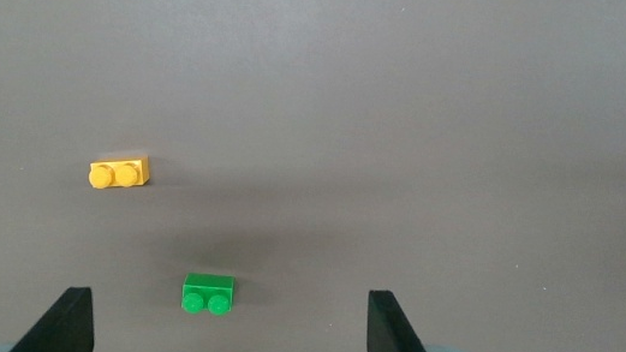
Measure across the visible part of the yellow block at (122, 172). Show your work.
Actual size ~ 7.0 cm
Endpoints: (89, 176), (148, 170)
Size in pixels = sqrt((148 - 89)**2 + (176 - 170)**2) = 59 px
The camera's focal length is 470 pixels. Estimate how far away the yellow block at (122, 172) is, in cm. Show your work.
Distance = focal length * actual size / size in pixels = 470 * 7.0 / 59 = 55.8 cm
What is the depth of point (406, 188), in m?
0.621
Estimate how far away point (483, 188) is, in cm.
62.4
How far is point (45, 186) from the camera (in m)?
0.608
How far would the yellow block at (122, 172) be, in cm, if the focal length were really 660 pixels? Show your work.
Distance = focal length * actual size / size in pixels = 660 * 7.0 / 59 = 78.3 cm
